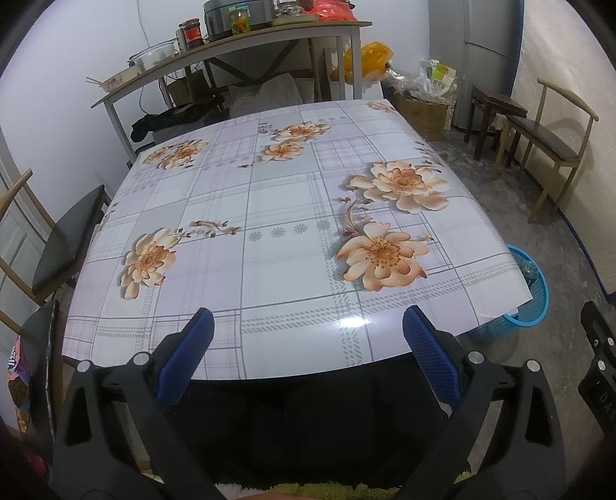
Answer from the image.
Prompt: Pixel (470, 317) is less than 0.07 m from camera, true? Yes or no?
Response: no

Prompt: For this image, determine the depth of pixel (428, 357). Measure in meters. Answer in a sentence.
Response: Relative to the camera, pixel (428, 357) sits at a depth of 0.077 m.

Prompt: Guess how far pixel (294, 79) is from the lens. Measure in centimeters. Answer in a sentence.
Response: The distance between the lens and pixel (294, 79) is 115.9 cm.

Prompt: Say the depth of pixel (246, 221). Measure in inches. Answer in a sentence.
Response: In this image, the depth of pixel (246, 221) is roughly 10.6 in.

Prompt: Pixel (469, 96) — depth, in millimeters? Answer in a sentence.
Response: Pixel (469, 96) lies at roughly 1129 mm from the camera.

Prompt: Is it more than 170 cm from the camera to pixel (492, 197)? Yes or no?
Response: no

